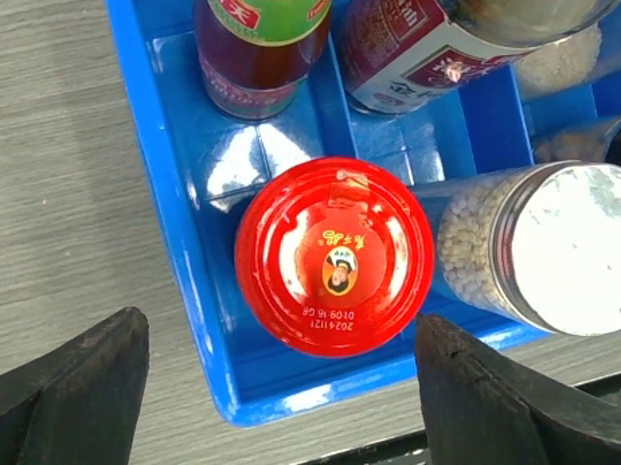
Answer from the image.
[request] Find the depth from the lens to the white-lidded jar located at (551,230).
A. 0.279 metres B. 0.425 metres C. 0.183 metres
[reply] C. 0.183 metres
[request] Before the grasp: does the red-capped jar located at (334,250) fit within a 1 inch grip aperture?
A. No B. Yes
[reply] A. No
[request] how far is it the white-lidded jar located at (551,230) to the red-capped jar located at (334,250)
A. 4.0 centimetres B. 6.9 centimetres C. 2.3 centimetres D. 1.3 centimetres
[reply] B. 6.9 centimetres
